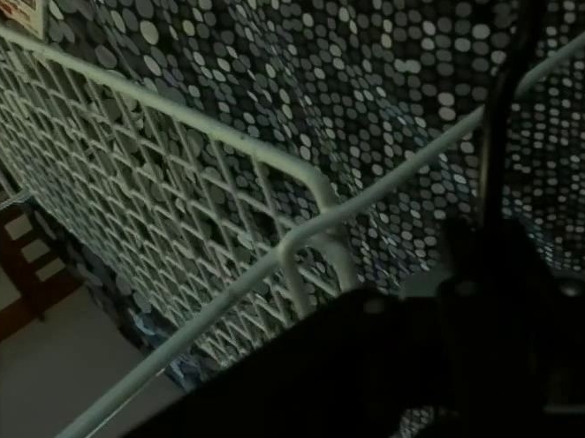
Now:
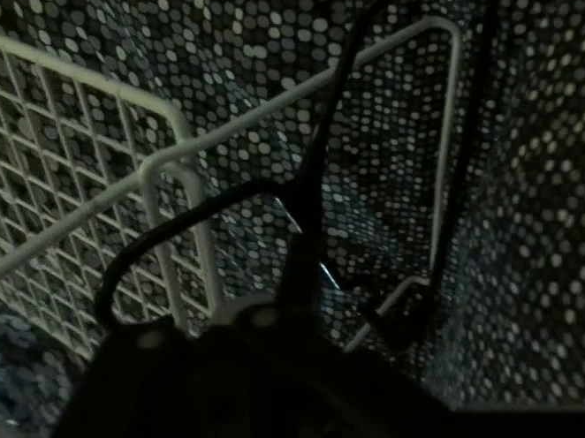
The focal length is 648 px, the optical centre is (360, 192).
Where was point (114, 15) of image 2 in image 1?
[260, 33]
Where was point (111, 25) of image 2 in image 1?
[259, 43]
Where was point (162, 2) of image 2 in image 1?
[306, 18]
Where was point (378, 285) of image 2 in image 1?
hidden
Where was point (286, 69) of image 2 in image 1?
[443, 83]
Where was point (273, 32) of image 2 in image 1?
[427, 43]
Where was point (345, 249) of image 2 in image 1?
hidden
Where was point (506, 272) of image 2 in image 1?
out of view
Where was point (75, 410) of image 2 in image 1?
on the gripper
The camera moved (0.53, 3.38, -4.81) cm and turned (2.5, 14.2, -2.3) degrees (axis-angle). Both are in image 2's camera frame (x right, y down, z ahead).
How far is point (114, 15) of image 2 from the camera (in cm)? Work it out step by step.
In image 1: (260, 33)
Lens distortion: small
Without the rotation = (260, 33) rotated by (-2.5, -14.2, 2.3) degrees = (94, 45)
Disparity in y = 45 − 15 = 30 px
Pixels from centre = 45 − 192 = -147 px
Depth = (focal length × move down − pixels from centre × move ahead) / disparity = (648 × 3.38 − (-147) × (-4.81)) / 30 = (2190.24 − 707.07) / 30 = 1483.17 / 30 = 49.4 cm
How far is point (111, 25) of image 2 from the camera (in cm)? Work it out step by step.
In image 1: (259, 43)
Lens distortion: small
Without the rotation = (259, 43) rotated by (-2.5, -14.2, 2.3) degrees = (92, 55)
Disparity in y = 55 − 25 = 30 px
Pixels from centre = 55 − 192 = -137 px
Depth = (focal length × move down − pixels from centre × move ahead) / disparity = (648 × 3.38 − (-137) × (-4.81)) / 30 = (2190.24 − 658.97) / 30 = 1531.27 / 30 = 51.0 cm
